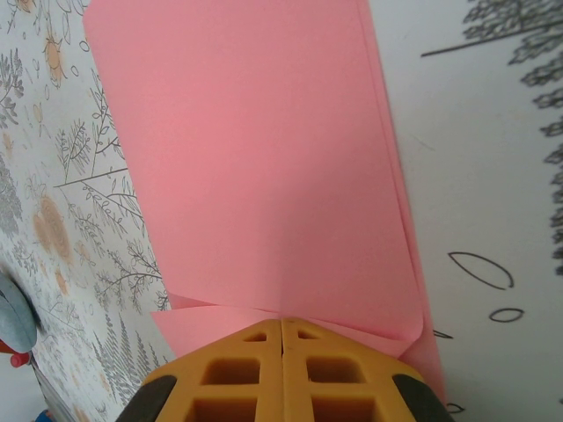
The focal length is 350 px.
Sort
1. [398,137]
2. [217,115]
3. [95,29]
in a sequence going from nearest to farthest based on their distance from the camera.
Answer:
[398,137] < [217,115] < [95,29]

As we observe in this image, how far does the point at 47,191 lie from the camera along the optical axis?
0.210m

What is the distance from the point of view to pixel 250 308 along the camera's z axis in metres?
0.101

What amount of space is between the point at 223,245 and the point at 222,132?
0.108ft

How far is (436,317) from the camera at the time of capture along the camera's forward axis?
6.3 cm

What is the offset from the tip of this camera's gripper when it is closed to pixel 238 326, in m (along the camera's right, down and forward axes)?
(-0.014, 0.002, 0.013)

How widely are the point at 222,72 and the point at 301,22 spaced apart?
2.5 centimetres

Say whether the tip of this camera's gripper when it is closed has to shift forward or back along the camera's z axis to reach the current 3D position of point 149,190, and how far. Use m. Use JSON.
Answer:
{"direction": "forward", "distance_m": 0.028}

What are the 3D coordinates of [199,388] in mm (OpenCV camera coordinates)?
(-15, 31, 60)

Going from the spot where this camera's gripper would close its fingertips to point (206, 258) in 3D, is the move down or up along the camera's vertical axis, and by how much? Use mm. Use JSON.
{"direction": "up", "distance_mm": 19}

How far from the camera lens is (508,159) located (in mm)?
49

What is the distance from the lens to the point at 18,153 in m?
0.231

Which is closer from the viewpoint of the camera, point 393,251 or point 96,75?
point 393,251

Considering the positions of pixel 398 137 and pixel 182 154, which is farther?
pixel 182 154

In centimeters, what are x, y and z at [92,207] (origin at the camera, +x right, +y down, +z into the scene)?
(-9.1, -0.2, 16.5)

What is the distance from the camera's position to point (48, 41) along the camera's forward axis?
0.470 feet

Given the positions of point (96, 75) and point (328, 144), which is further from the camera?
point (96, 75)

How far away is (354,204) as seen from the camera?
6.8 centimetres

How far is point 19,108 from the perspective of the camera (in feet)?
0.650

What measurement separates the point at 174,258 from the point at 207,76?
0.216ft

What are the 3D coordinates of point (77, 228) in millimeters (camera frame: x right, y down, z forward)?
(-113, 10, 190)

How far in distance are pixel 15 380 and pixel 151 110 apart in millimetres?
680

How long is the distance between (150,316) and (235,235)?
0.086 metres

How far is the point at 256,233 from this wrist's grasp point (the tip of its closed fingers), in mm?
29

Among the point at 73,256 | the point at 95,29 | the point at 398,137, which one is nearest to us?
the point at 398,137

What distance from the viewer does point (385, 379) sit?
0.205ft

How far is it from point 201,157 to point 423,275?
6.4 cm
